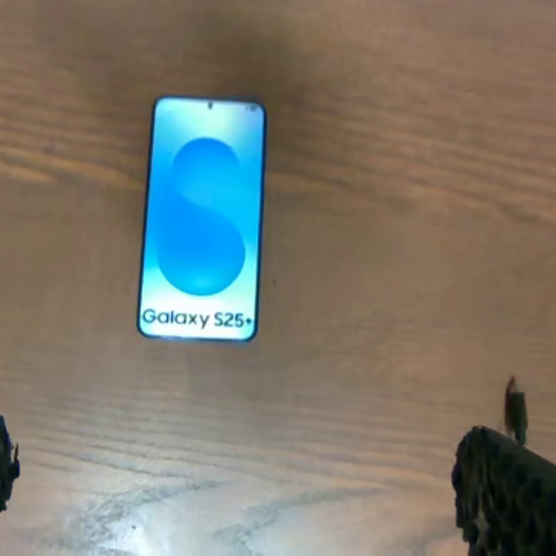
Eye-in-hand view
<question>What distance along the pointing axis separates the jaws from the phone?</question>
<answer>24.0 centimeters</answer>
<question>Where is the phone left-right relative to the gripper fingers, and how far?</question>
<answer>1.8 centimeters to the left</answer>
